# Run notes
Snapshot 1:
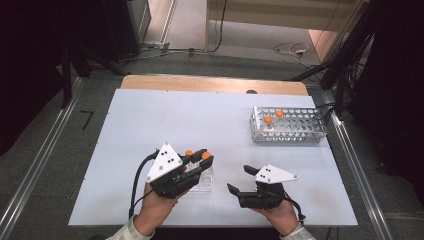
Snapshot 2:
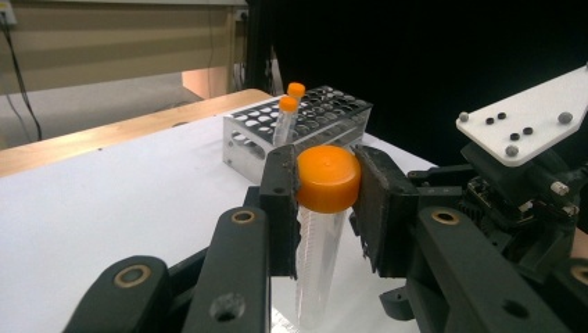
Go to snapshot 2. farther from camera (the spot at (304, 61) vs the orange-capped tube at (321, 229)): the spot at (304, 61)
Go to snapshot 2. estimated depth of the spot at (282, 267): 0.08 metres
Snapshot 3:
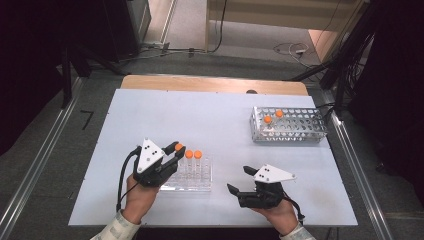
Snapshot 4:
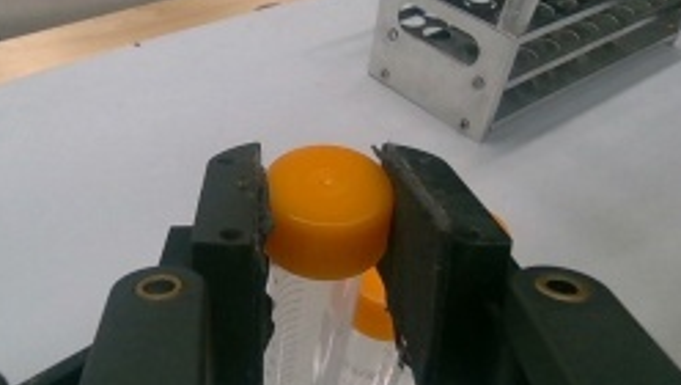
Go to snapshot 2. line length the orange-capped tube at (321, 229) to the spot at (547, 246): 0.15 metres
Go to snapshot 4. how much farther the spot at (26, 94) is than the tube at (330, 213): 0.27 metres
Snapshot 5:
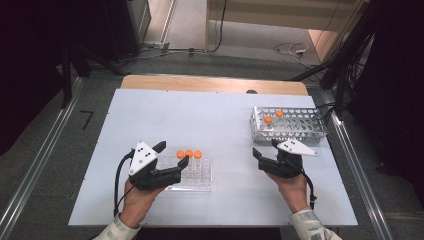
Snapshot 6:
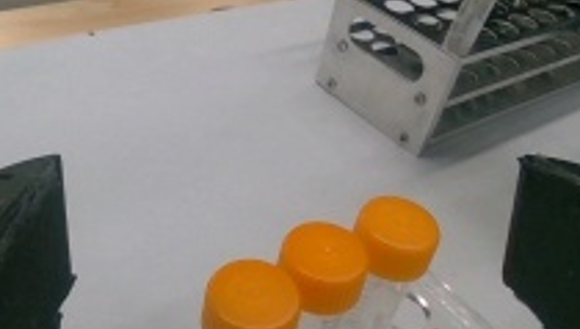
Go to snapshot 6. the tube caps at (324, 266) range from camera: 0.14 metres
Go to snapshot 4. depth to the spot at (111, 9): 1.95 metres
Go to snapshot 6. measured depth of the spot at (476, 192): 0.38 metres
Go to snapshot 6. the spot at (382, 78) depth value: 0.40 metres
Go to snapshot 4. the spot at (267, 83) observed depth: 0.41 metres
